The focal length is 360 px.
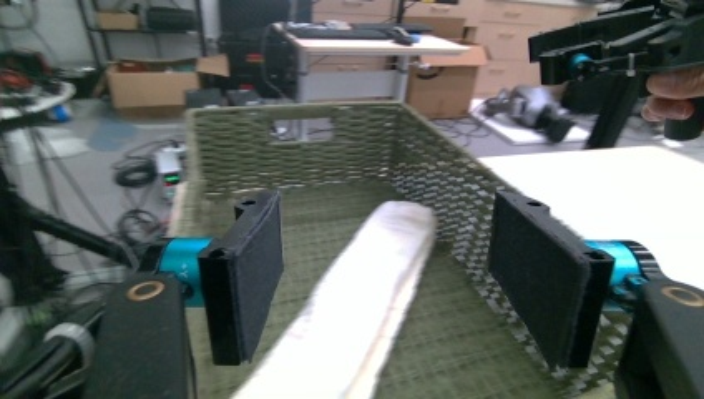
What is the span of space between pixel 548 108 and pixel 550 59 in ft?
8.230

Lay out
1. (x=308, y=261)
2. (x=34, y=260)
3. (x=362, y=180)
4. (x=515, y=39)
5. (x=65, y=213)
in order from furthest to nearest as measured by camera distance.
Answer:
(x=515, y=39) > (x=65, y=213) > (x=34, y=260) > (x=362, y=180) > (x=308, y=261)

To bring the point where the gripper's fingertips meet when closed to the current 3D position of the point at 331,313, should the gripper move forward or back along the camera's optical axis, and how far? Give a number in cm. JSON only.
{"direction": "forward", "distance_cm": 18.8}

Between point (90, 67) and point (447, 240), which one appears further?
point (90, 67)

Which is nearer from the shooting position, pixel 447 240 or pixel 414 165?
pixel 447 240

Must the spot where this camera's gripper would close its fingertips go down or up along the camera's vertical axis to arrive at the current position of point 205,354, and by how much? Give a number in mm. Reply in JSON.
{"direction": "down", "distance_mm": 109}

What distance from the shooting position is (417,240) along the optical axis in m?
0.385

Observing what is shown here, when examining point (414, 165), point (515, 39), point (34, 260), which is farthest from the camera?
point (515, 39)

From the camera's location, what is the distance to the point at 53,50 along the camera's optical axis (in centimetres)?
244.2

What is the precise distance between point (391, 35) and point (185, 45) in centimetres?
180.1

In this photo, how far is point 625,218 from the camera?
0.500 meters

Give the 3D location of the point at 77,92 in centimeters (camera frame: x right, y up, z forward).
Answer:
(-192.1, 74.9, 249.6)

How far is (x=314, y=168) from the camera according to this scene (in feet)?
1.570

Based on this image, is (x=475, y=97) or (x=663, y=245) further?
(x=475, y=97)

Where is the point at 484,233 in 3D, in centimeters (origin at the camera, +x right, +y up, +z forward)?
(12.2, -3.1, 33.3)

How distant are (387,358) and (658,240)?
41.5cm

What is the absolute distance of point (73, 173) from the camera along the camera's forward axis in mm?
1730

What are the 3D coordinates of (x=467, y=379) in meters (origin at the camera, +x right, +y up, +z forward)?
(0.088, -0.137, 0.273)

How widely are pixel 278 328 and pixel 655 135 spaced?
3431 mm

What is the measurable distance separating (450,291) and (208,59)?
2665mm

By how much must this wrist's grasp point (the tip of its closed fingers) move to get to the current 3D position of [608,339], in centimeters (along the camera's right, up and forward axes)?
(15.2, -8.1, 11.2)

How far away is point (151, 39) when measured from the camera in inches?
103.32

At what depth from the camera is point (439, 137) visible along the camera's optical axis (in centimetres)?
38.3

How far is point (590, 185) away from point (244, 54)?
248.8 cm

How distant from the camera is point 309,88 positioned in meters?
1.953

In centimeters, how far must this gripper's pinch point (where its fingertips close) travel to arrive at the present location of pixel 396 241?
27.2

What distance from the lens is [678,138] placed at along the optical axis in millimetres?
297
